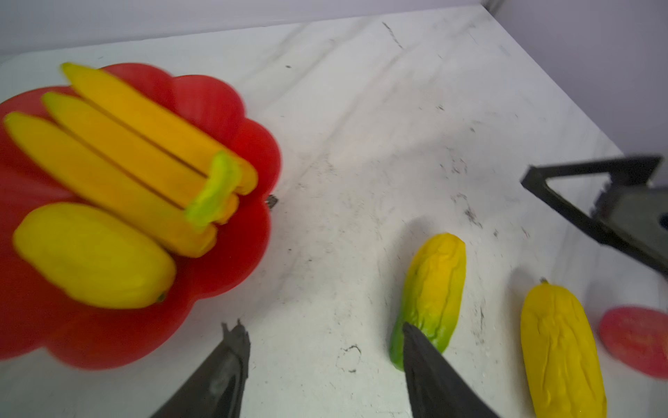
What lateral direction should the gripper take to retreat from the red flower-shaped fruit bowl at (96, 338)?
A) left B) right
B
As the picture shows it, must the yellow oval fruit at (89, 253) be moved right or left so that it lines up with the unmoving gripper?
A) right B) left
A
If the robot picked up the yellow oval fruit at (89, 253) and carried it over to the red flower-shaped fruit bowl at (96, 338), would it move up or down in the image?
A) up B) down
B
